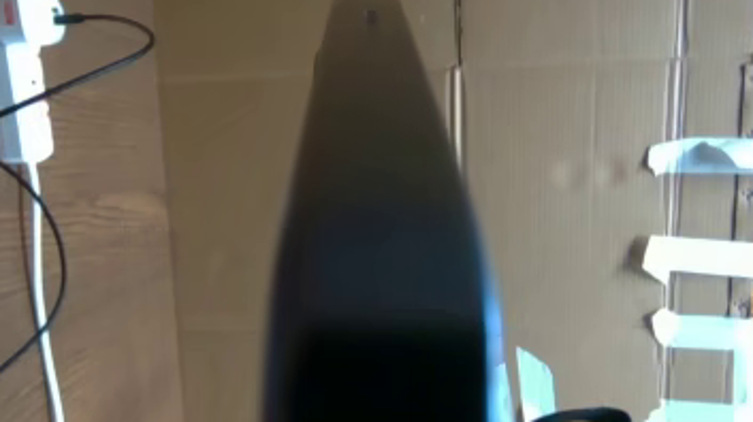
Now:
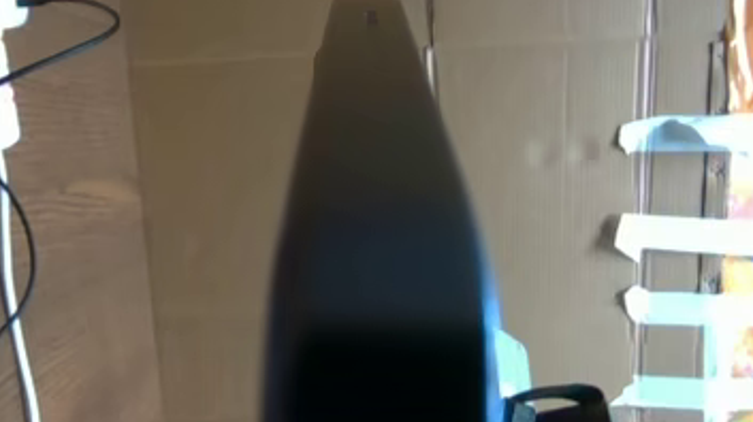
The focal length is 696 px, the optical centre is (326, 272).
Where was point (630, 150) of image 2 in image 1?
[659, 172]
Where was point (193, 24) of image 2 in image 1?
[223, 42]
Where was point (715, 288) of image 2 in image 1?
[746, 313]
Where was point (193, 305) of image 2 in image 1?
[217, 319]
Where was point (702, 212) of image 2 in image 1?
[733, 235]
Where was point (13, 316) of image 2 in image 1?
[43, 327]
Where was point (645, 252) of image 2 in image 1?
[673, 275]
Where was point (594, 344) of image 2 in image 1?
[620, 367]
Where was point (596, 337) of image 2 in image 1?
[622, 360]
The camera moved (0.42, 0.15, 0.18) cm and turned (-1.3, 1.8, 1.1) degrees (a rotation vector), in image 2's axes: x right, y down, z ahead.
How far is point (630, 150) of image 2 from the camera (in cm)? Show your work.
Same point in image 1: (659, 172)
Lens distortion: small
With the camera's turn undone = (659, 172) rotated by (1.3, -1.8, -1.1) degrees = (632, 151)
Disparity in x = 632 − 630 = 2 px, too small to triangulate
Depth by eye ≈ 100.0 cm
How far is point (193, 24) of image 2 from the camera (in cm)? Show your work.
Same point in image 1: (223, 42)
Lens distortion: small
With the camera's turn undone = (223, 42) rotated by (1.3, -1.8, -1.1) degrees = (195, 25)
Disparity in x = 195 − 193 = 2 px, too small to triangulate
Depth by eye ≈ 100.7 cm
